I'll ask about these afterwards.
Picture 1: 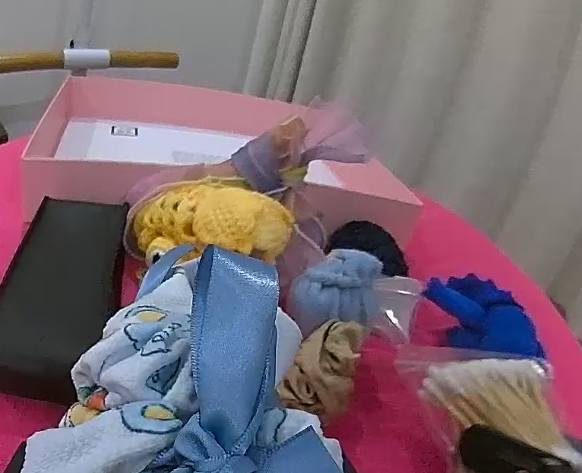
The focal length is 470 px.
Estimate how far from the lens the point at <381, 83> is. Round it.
Roughly 1.5 m
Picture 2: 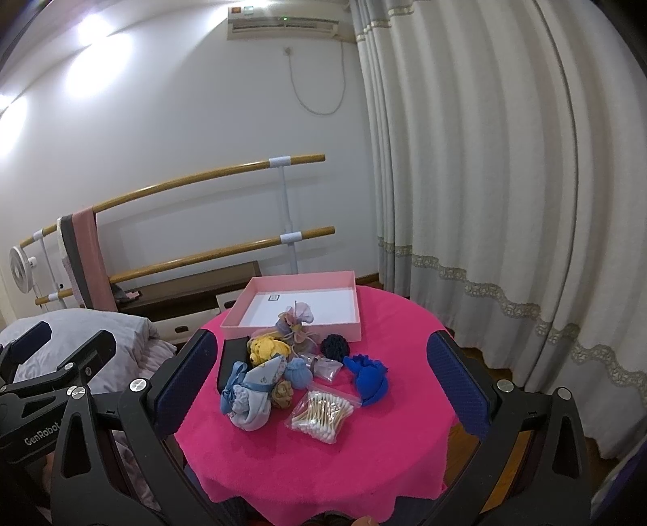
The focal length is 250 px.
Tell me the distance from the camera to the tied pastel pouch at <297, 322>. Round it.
Roughly 0.4 m
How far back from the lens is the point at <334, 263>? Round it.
Roughly 2.1 m
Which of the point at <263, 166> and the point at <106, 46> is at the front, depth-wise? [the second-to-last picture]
The point at <263, 166>
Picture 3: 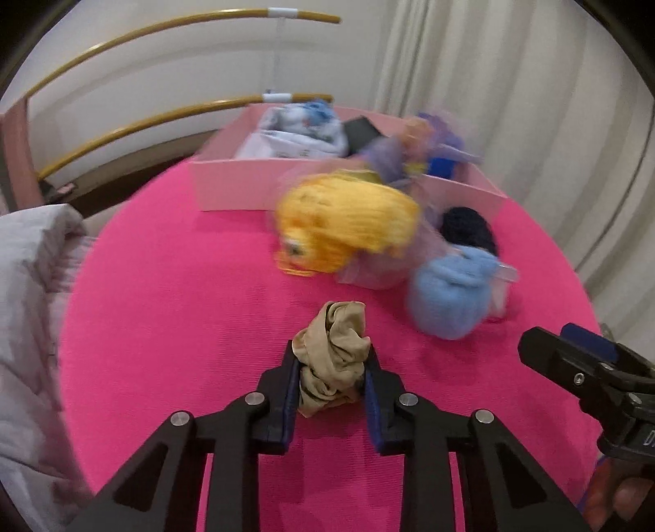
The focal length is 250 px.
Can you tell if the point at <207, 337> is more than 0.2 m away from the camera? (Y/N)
N
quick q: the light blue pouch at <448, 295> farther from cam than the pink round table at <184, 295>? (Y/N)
N
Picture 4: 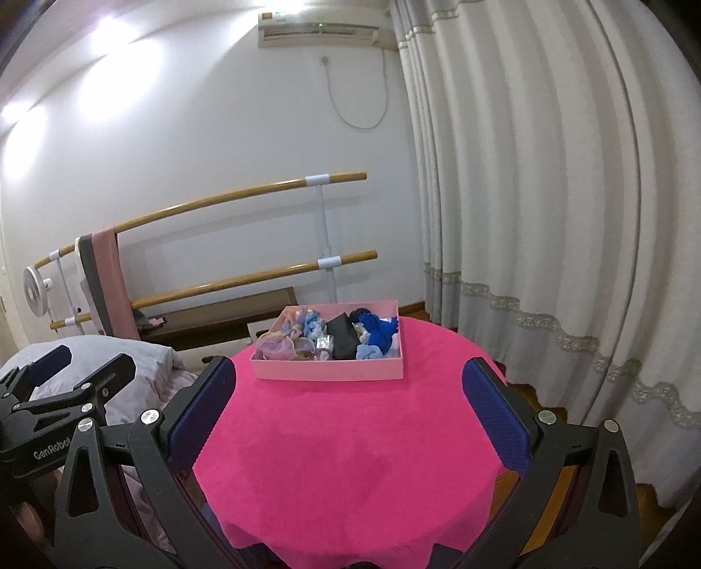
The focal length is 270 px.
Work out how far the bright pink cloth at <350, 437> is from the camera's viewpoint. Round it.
Roughly 0.3 m
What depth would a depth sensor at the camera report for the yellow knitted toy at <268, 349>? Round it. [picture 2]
Roughly 0.4 m
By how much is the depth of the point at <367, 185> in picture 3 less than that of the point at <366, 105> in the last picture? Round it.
1.5 m
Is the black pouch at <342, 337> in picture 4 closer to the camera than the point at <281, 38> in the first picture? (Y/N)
Y
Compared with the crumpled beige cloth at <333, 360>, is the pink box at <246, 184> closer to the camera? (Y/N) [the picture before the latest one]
N
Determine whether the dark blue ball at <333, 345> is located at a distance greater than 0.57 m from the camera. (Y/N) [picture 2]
N
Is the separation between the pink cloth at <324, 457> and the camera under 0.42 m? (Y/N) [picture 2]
Y
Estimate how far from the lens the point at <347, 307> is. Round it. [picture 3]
Roughly 0.1 m
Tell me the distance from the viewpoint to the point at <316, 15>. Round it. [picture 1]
Roughly 1.6 m
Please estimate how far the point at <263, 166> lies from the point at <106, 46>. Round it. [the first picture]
Roughly 1.6 m
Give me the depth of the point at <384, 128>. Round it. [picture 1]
Roughly 1.5 m
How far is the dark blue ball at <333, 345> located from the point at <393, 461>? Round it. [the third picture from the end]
Roughly 0.2 m
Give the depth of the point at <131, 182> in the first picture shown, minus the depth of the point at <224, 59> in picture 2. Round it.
-0.9 m
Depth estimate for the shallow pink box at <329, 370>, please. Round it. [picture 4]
Roughly 0.5 m
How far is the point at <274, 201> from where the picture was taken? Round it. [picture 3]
Roughly 0.2 m
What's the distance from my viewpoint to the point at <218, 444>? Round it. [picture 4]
Roughly 0.3 m
